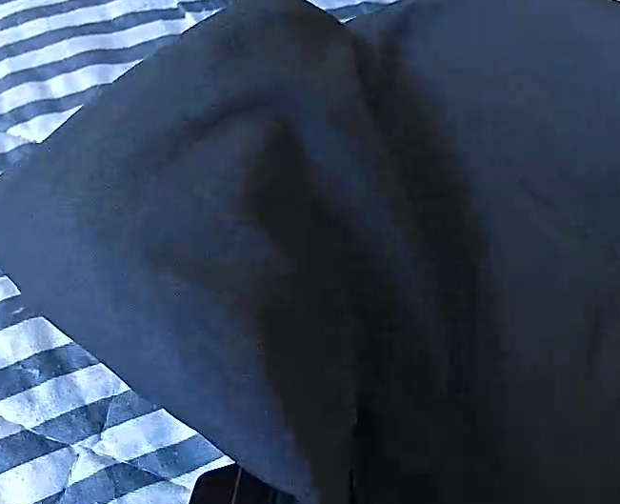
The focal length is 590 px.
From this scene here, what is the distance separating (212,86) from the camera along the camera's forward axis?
5.03 inches

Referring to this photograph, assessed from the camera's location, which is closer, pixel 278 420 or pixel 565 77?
pixel 278 420

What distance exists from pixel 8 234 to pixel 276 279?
59 millimetres

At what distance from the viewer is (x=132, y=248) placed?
0.103 metres

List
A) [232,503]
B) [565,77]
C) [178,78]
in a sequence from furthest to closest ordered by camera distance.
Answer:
[565,77] → [178,78] → [232,503]

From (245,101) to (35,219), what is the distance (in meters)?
0.053

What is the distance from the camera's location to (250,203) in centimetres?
11.4

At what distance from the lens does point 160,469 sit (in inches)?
6.76

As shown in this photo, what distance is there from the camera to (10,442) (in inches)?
6.37

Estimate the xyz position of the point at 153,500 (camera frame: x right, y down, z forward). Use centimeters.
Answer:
(-4.8, 7.6, 16.6)

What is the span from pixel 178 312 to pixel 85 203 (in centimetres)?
3.2

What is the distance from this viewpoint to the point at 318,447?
0.092 metres

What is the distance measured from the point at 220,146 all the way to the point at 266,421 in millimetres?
58

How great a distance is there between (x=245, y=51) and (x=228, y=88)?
1.3cm

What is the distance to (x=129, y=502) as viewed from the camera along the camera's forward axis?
0.537 feet

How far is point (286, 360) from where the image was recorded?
0.099 m

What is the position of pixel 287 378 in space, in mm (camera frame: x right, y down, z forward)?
(-4, 21, 97)

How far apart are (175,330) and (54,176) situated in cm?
4.6

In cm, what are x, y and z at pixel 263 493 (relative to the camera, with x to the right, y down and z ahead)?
(-0.7, 3.8, 8.7)

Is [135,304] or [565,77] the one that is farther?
[565,77]

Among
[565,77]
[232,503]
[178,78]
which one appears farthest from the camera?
[565,77]

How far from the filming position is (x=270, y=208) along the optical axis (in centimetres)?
11.7

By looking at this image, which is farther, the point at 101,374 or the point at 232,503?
the point at 101,374
